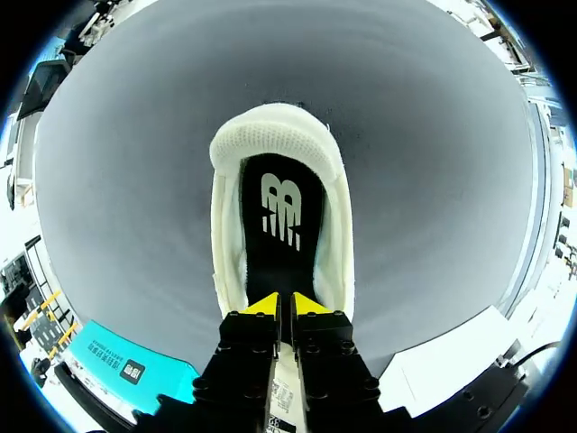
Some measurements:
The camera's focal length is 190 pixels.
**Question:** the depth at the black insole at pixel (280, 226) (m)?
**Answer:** Close to 0.145 m.

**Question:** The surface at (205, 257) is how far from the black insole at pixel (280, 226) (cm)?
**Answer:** About 10.3 cm.

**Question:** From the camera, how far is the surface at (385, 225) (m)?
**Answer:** Its depth is about 0.181 m.

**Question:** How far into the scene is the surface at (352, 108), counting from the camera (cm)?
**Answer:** I'd estimate 14.9 cm.

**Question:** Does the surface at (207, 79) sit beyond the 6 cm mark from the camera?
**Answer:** Yes.

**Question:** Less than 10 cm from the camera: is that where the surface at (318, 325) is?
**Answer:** Yes.

